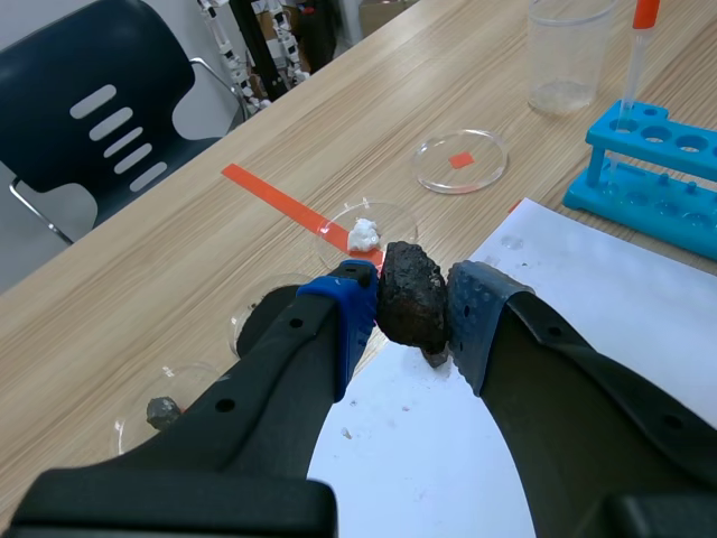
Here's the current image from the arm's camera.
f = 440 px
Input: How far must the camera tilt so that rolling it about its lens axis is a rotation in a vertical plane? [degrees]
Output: ~49 degrees
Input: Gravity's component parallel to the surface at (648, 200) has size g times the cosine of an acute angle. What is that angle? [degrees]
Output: ~90 degrees
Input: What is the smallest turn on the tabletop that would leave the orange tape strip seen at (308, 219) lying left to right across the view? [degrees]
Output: ~46 degrees
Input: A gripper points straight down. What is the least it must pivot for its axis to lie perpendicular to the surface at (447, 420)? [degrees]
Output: ~1 degree
